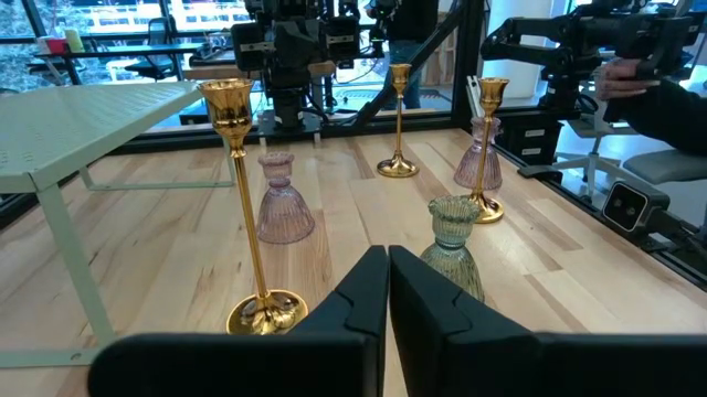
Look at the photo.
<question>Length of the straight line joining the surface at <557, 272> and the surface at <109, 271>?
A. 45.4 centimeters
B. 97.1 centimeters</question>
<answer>A.</answer>
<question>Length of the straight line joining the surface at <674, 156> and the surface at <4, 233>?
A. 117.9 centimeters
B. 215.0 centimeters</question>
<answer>A.</answer>
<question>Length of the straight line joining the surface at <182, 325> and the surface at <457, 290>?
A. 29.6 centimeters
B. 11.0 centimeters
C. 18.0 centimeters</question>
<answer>A.</answer>
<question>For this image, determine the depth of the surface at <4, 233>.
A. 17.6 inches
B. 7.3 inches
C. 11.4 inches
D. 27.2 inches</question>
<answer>A.</answer>
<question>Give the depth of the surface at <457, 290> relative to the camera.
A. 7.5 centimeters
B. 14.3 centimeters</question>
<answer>A.</answer>
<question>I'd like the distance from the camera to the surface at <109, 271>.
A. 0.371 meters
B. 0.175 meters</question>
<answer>A.</answer>
